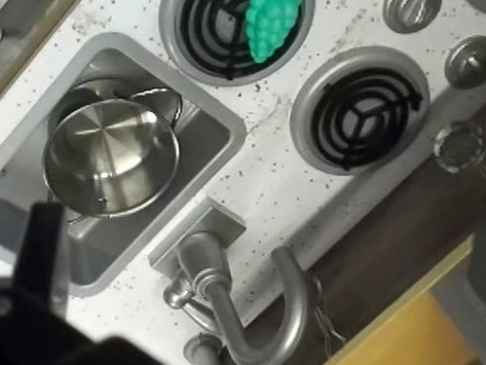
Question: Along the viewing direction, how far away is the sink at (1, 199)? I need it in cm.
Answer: Approx. 72.2 cm.

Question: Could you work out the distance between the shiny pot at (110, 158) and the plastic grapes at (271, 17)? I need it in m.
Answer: Approx. 0.204 m.

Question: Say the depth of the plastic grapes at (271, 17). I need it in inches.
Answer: Approx. 24.9 in.

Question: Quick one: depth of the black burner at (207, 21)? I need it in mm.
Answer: Approx. 632 mm.

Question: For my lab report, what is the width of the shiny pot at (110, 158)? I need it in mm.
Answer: Approx. 129 mm.

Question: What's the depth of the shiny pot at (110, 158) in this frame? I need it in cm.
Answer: Approx. 72.0 cm.

